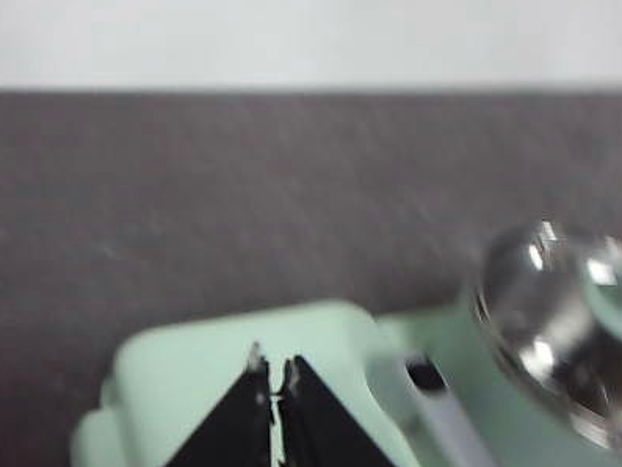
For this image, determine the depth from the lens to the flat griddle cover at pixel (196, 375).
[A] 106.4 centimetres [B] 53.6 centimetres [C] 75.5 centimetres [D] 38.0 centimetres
D
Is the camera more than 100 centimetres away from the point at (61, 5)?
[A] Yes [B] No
B
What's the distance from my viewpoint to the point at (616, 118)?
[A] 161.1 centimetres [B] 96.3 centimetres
B
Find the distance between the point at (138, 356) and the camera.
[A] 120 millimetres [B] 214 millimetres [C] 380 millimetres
C
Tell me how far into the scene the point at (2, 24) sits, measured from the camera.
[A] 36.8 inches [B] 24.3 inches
B
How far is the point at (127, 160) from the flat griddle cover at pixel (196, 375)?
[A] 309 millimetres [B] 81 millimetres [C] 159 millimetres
A
